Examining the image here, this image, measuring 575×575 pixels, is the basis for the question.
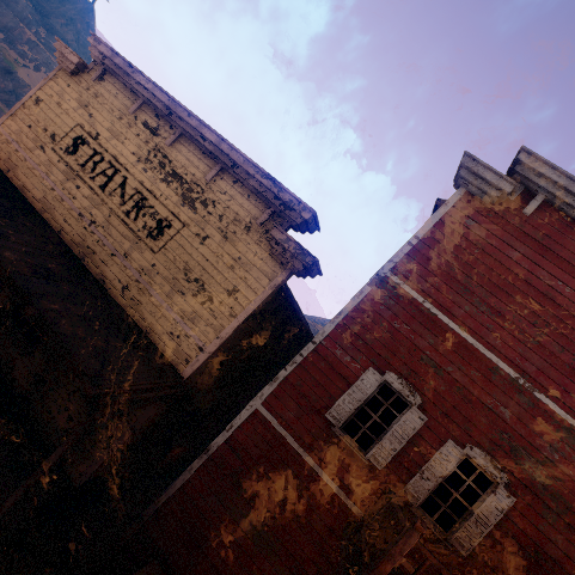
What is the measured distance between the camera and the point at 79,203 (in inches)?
415

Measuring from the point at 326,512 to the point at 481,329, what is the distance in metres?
4.75

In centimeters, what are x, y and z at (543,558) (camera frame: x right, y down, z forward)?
(444, 472, 610)

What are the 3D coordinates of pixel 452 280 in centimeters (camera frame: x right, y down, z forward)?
(349, -11, 808)

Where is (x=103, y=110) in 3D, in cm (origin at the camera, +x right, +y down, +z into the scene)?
(-519, -491, 1149)

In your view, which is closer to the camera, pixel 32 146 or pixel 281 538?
pixel 281 538

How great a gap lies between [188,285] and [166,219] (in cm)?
191

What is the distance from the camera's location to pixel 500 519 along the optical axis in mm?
6413

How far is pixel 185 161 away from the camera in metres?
10.3

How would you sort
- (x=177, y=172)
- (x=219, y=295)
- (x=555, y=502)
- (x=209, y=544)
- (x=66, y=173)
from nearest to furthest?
(x=555, y=502)
(x=209, y=544)
(x=219, y=295)
(x=177, y=172)
(x=66, y=173)

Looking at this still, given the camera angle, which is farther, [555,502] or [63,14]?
[63,14]

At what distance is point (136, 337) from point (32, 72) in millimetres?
47238

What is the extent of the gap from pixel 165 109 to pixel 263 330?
21.1 feet

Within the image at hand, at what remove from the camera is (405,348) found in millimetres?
7772

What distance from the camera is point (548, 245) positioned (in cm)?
794

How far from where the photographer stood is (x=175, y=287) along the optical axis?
9140 millimetres

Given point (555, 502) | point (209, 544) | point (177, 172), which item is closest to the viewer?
point (555, 502)

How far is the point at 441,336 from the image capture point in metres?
7.71

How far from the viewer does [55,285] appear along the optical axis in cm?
801

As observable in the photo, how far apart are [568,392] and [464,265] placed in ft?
10.2

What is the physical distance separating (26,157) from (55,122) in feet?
4.24

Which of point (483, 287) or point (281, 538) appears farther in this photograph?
point (483, 287)

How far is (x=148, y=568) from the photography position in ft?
21.0
